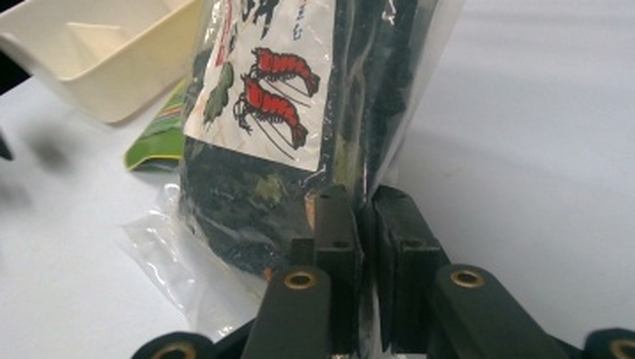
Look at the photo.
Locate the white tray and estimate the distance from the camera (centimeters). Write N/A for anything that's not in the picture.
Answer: <103, 39>, 38.6 centimeters
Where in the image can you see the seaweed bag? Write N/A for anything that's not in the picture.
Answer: <278, 112>
